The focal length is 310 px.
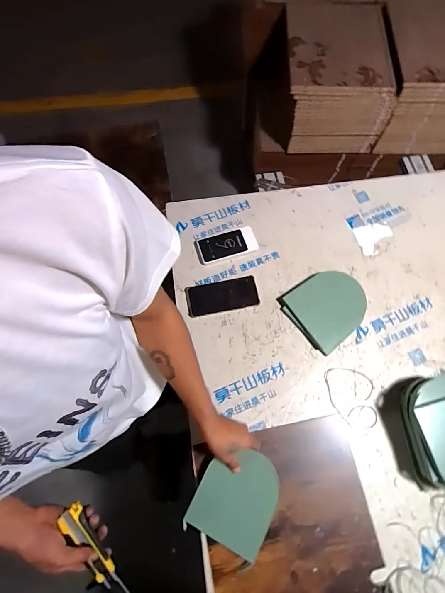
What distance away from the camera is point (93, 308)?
255 millimetres

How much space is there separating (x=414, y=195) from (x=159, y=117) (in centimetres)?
155.0

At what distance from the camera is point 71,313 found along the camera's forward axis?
0.232 metres

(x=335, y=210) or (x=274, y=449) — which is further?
(x=335, y=210)

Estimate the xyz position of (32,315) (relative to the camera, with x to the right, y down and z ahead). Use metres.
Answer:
(-0.126, 0.013, 0.206)

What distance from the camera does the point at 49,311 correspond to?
21.6 centimetres

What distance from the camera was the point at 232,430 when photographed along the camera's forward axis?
56.1cm

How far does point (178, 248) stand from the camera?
0.370 m

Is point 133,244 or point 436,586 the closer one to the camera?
point 133,244

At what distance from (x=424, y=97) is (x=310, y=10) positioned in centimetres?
51.9

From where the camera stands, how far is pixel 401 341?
28.29 inches

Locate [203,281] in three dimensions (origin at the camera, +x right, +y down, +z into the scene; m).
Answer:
(-0.046, -0.037, 0.753)

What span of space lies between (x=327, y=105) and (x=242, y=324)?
86.2 centimetres

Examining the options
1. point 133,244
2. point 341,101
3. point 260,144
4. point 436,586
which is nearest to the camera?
point 133,244

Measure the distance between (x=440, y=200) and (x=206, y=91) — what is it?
5.115 ft

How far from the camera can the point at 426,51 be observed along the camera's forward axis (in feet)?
3.776

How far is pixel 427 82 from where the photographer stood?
3.389 ft

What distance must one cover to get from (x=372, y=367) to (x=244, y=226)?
453 mm

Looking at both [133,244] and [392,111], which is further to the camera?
[392,111]

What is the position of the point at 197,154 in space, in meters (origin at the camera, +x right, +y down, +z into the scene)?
(-0.139, -0.799, 1.747)

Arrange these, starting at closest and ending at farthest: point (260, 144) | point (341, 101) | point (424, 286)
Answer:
1. point (424, 286)
2. point (341, 101)
3. point (260, 144)

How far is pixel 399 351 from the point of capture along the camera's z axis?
0.711m

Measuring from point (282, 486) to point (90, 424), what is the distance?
0.439m
